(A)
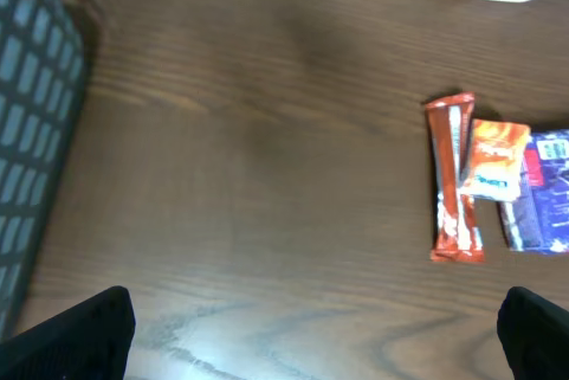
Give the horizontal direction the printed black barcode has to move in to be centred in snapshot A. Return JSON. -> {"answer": "left"}
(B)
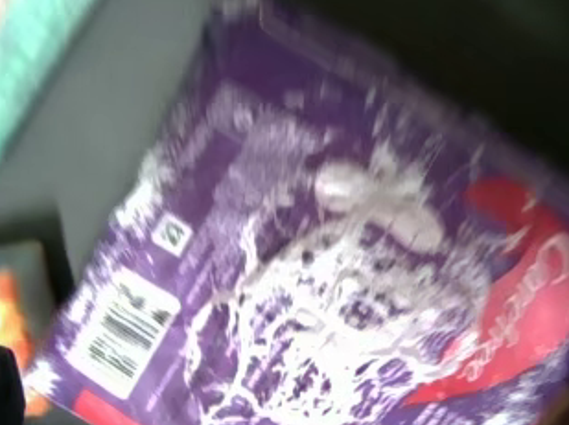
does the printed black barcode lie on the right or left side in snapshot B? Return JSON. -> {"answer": "left"}
